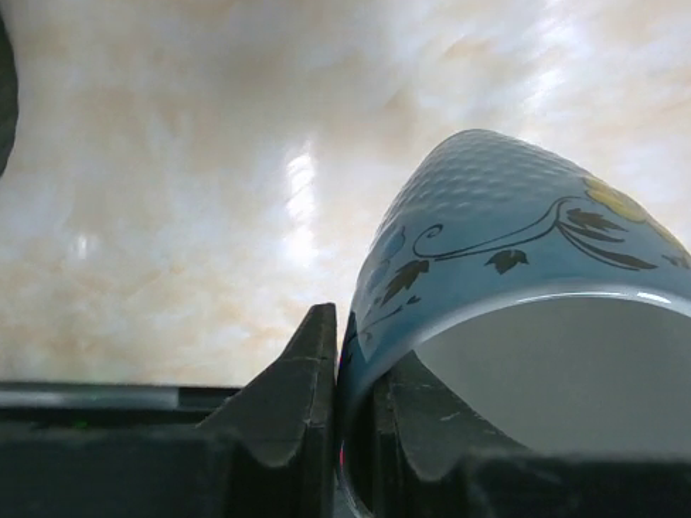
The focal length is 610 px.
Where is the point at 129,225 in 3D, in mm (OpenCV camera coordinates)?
(-100, -15, 283)

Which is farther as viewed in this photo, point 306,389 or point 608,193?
point 608,193

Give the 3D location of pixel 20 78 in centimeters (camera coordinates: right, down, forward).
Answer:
(-13.5, -7.5, 25.2)

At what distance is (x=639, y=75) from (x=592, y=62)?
0.023 metres

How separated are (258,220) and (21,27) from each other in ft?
0.407

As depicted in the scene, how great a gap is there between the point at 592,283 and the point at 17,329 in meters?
0.290

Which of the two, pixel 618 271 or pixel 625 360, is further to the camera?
pixel 625 360

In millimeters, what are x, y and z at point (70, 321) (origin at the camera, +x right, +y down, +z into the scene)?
(-136, 31, 304)

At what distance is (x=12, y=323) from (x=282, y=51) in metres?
0.188

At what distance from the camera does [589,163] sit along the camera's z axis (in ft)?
0.929

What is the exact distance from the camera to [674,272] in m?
0.105

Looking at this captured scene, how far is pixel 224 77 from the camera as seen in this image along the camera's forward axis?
0.842 ft

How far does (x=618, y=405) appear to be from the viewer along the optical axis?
14.2 centimetres

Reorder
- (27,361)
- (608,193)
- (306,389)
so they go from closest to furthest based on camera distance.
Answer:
(306,389) → (608,193) → (27,361)

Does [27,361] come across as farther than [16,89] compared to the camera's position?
Yes

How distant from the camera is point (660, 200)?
0.294 metres

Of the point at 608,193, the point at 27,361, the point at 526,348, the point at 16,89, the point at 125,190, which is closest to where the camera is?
the point at 608,193

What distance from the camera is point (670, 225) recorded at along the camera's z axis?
0.986 feet

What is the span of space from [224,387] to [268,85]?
0.161 metres

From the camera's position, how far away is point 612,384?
0.144 metres

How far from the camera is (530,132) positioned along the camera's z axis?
0.903ft

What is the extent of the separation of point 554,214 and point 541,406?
0.199 feet

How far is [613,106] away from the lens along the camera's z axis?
0.272 m
